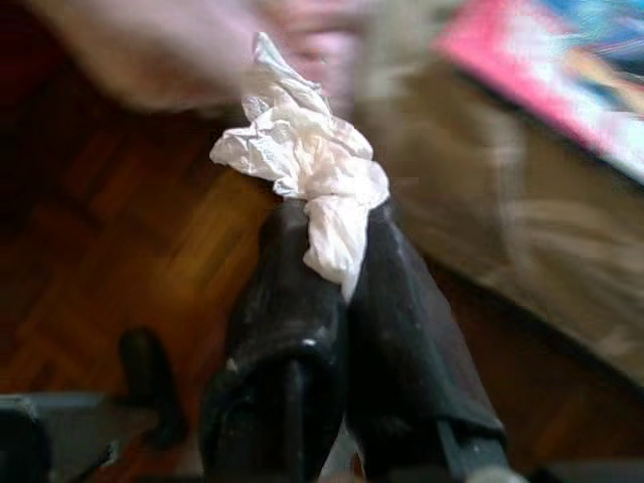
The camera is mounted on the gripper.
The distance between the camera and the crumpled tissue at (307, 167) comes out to 77 millimeters.
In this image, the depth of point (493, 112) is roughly 241 millimeters.
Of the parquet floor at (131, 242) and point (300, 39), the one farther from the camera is the parquet floor at (131, 242).
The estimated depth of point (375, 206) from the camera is 73 millimeters.
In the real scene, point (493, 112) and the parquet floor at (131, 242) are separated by 758 millimeters, point to point.
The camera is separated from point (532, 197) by 262 millimeters.
